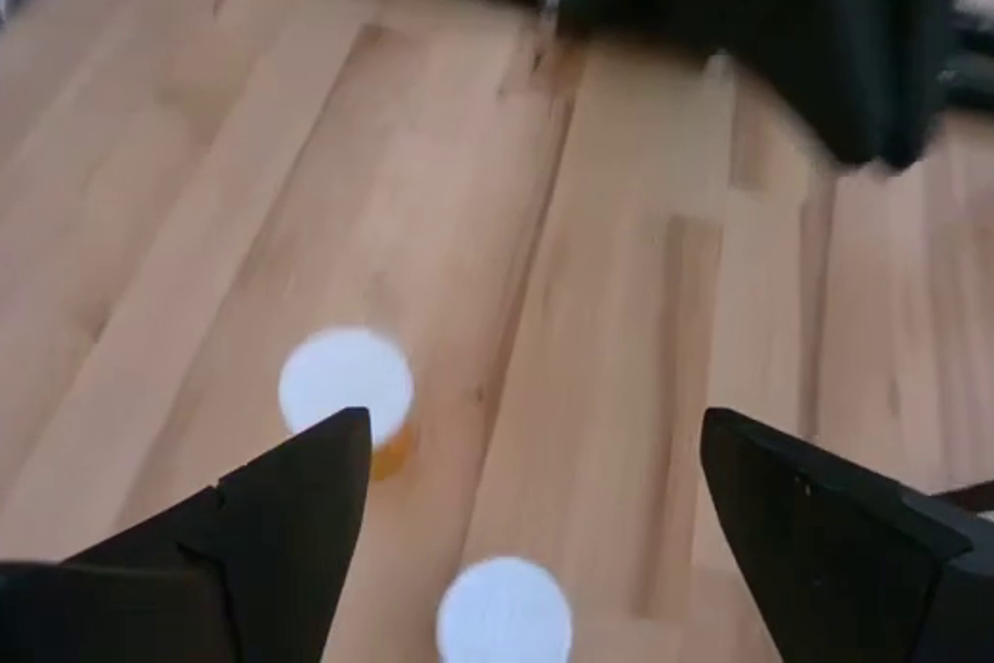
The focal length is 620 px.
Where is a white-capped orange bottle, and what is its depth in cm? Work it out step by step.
Location: (344, 388)
Opposite edges: (282, 370), (413, 396)
Apparent size = sqrt((413 - 282)^2 + (396 - 370)^2) = 134 px
True size ≈ 4.5 cm
Depth = focal length * true size / apparent size = 620 * 4.5 / 134 = 20.8 cm
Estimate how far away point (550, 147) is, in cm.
35.0
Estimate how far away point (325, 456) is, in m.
0.084
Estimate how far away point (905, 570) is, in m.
0.062
